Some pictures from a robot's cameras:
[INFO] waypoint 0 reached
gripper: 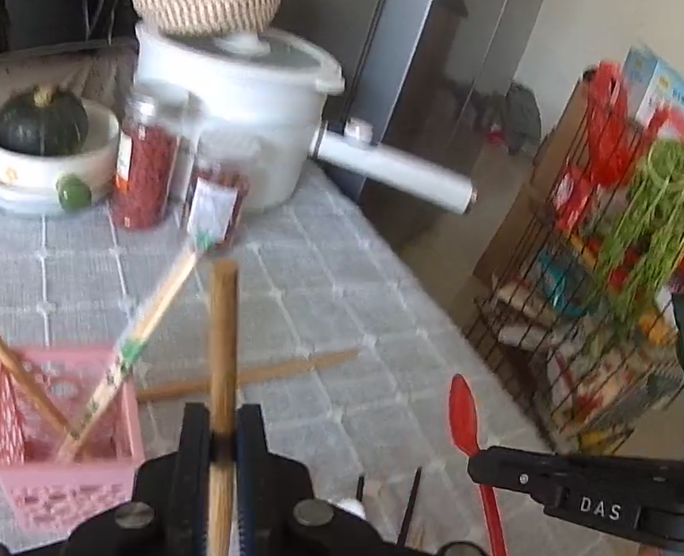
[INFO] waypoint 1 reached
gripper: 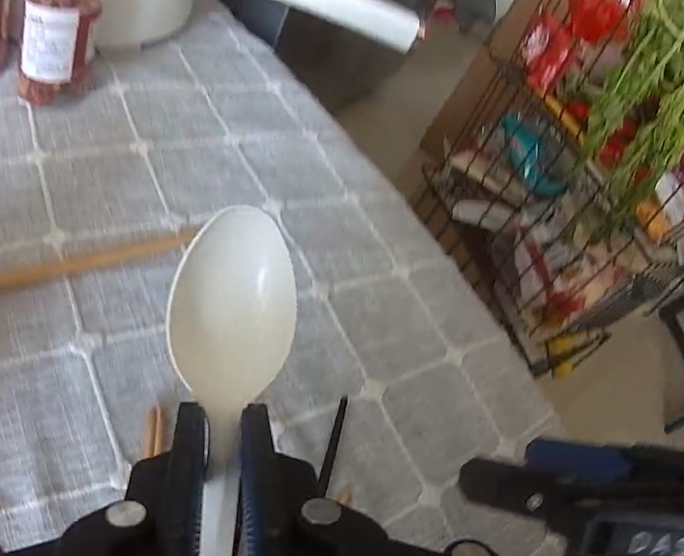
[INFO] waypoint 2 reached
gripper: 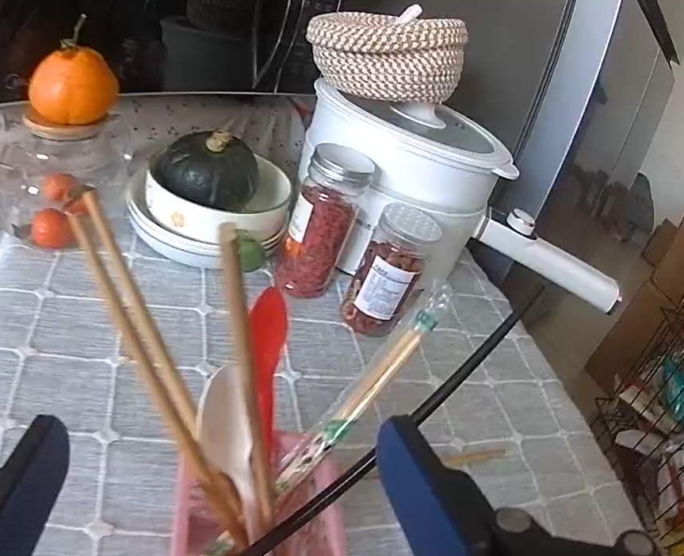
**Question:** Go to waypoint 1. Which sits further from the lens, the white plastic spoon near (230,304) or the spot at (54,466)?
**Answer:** The spot at (54,466) is farther.

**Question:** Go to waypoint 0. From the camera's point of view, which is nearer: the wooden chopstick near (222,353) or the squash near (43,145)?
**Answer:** Closer: the wooden chopstick

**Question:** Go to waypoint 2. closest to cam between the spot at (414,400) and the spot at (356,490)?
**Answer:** Should be the spot at (356,490).

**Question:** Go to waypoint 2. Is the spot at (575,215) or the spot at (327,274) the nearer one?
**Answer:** The spot at (327,274) is nearer the lens.

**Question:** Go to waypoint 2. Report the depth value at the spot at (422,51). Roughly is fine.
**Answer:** Its depth is about 434mm.

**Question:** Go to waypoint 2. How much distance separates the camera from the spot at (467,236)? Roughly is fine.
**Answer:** The camera is 547mm from the spot at (467,236).

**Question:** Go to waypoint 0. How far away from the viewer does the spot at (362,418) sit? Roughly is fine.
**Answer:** Looks like 394mm.

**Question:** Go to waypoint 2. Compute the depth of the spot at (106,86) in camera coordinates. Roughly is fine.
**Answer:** The depth is 361mm.

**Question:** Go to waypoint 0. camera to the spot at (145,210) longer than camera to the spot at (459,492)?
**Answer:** Yep.

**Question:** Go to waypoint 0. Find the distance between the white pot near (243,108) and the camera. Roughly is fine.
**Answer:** 446mm or so.

